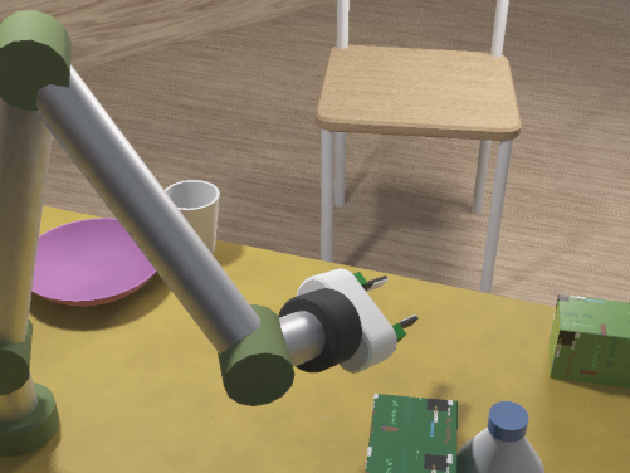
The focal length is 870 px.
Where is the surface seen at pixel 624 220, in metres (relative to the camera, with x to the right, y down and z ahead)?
(0.850, -0.043, 2.342)

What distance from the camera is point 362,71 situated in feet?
6.66

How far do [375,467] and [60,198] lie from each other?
6.455 ft

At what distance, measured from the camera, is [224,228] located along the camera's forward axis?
7.587 ft

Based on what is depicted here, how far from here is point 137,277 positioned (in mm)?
1091

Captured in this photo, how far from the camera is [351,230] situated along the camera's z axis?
2.30 m

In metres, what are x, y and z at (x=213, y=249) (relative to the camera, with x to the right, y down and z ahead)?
(-0.132, 0.017, 1.142)

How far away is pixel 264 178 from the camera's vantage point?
8.292ft

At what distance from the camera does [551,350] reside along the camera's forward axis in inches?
37.77

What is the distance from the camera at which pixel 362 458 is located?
2.806 ft

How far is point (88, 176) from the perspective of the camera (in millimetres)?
685

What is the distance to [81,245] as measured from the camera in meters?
1.13

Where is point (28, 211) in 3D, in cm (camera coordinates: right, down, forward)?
(-23.6, -2.0, 73.6)

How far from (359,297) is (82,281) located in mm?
421
